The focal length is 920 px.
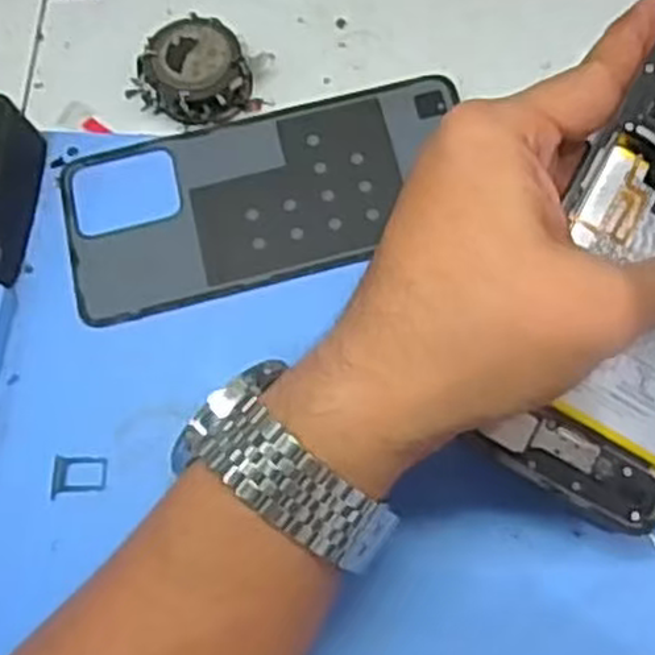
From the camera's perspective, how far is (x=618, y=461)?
28.3cm

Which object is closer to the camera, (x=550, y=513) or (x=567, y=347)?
(x=567, y=347)

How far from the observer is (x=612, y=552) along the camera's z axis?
0.302m

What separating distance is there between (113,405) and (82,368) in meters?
0.020

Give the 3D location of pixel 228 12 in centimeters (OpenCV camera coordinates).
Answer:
(-4.2, -13.8, 40.7)

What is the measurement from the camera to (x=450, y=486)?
1.034ft

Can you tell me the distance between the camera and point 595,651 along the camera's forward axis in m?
0.293

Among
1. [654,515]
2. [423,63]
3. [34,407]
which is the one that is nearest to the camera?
[654,515]

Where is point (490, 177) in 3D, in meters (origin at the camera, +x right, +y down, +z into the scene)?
(0.046, -0.042, 0.251)

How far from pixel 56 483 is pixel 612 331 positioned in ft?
0.660

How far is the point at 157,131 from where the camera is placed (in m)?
0.388

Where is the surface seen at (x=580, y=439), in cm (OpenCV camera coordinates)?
(8.0, 3.5, 28.2)

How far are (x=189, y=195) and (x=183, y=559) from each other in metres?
0.165

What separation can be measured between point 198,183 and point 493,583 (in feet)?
0.621

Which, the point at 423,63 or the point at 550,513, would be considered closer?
the point at 550,513

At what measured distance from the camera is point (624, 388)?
285mm

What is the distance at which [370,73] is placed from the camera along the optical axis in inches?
15.35

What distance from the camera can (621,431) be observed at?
0.931 ft

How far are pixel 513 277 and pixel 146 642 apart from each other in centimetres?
13.4

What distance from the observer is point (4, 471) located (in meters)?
0.338

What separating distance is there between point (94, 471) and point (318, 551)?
114 millimetres

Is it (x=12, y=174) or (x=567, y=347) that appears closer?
(x=567, y=347)

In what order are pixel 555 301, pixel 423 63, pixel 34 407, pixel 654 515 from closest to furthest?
pixel 555 301
pixel 654 515
pixel 34 407
pixel 423 63
